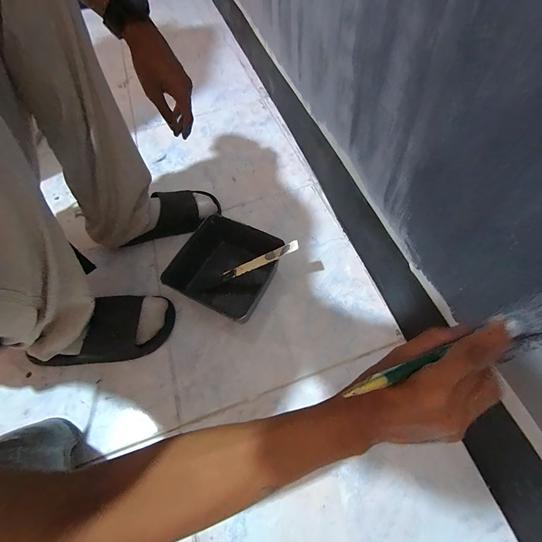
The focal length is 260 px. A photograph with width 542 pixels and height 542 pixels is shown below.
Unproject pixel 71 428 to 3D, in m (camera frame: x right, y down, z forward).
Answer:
(-0.305, 0.241, 0.402)

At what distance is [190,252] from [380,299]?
0.357 meters

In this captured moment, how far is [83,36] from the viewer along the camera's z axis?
0.341m

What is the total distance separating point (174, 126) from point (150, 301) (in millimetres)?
314

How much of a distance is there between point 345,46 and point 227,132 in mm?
421

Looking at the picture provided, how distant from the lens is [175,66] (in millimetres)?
423

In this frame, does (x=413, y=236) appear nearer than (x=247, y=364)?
Yes

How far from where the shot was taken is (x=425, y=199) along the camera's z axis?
0.329 meters

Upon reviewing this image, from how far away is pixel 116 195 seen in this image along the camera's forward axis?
455mm

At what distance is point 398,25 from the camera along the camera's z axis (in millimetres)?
282

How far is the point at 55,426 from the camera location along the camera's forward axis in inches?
15.63

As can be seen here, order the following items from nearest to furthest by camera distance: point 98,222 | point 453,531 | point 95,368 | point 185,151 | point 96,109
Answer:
point 453,531, point 96,109, point 95,368, point 98,222, point 185,151

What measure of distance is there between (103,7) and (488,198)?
539 millimetres

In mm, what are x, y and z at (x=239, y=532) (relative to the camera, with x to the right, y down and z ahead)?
(-40, 337, 339)

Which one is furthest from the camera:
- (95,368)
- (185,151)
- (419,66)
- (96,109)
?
(185,151)

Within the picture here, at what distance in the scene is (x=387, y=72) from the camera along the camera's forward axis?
0.318m

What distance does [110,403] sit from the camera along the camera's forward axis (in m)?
0.417

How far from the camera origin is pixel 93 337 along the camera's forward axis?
0.434 m

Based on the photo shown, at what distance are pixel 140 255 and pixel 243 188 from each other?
0.275 meters

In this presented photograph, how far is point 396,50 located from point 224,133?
528 mm

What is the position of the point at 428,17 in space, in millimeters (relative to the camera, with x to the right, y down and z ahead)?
(148, -239, 247)

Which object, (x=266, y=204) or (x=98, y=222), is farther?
(x=266, y=204)

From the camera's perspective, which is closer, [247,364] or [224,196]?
[247,364]
